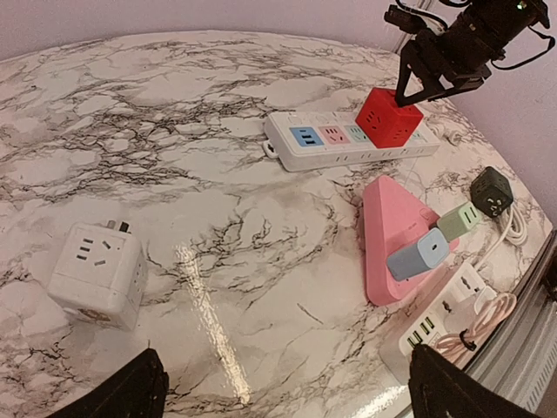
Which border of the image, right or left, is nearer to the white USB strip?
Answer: right
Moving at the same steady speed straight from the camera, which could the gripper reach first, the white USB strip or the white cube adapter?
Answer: the white cube adapter
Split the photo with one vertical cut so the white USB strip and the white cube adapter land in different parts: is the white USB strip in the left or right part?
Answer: right
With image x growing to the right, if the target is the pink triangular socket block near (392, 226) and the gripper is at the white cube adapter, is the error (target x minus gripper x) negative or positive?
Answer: positive
